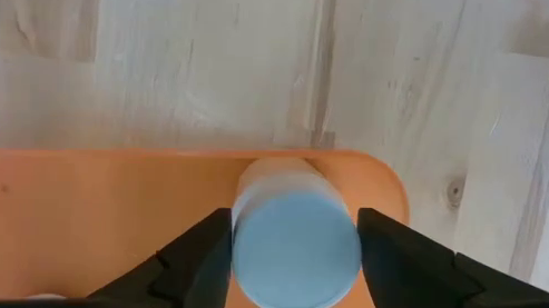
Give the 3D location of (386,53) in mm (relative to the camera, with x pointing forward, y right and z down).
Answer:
(167, 51, -45)

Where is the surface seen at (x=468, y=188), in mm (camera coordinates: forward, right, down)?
(175, 93, 17)

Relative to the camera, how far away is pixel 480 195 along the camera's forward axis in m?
0.18

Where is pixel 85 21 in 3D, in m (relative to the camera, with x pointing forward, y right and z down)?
(0.157, -0.082, -0.057)

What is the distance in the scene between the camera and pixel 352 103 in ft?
0.55

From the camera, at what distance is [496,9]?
0.548 feet

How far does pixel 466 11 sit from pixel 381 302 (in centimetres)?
14.0

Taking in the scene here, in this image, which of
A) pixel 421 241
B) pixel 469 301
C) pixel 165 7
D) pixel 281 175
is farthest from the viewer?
pixel 165 7

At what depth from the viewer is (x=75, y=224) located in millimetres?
166

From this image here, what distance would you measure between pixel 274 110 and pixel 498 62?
0.11 meters

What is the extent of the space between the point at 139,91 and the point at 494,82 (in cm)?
16.3

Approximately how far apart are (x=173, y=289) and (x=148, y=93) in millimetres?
119

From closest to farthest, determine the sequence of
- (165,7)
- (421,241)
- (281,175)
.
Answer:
(421,241) → (281,175) → (165,7)

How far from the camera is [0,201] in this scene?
0.16 metres

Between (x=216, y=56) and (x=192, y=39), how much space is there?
0.01 m

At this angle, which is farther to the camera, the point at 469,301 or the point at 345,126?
the point at 345,126

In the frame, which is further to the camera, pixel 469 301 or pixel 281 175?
pixel 281 175

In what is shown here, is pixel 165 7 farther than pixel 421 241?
Yes

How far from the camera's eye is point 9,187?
162mm

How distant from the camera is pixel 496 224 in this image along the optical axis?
0.18 m

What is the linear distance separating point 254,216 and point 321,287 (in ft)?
0.09

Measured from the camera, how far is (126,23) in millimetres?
159

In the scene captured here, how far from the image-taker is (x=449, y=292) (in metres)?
0.06
